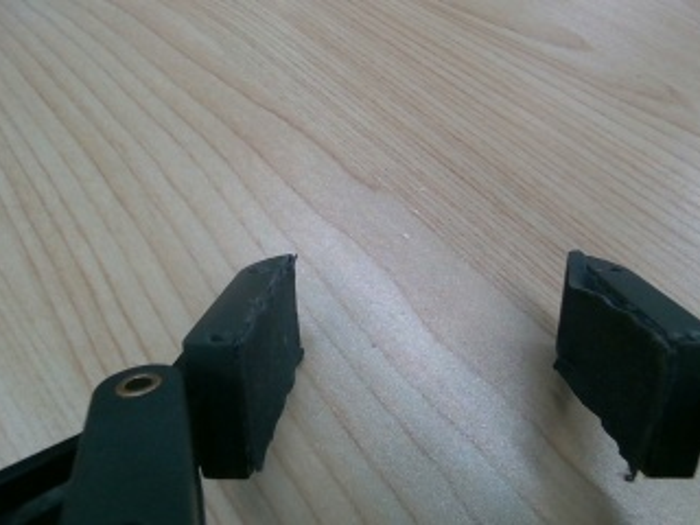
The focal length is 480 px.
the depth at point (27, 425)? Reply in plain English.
11 centimeters from the camera.
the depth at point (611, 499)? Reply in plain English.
9 centimeters from the camera.
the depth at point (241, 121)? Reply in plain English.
15 centimeters from the camera.
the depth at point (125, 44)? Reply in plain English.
17 centimeters from the camera.
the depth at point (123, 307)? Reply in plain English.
12 centimeters from the camera.
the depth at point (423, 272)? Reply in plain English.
12 centimeters from the camera.
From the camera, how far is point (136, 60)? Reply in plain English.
The camera is 17 centimeters from point (136, 60).
